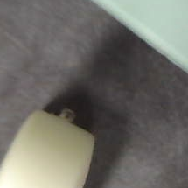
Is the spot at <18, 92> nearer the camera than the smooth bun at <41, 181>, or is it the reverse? The smooth bun at <41, 181>.
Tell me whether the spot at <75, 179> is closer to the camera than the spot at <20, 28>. Yes.
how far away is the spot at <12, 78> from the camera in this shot 19.3 centimeters.
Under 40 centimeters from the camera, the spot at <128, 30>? Yes.
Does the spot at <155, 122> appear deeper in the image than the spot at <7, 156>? Yes.
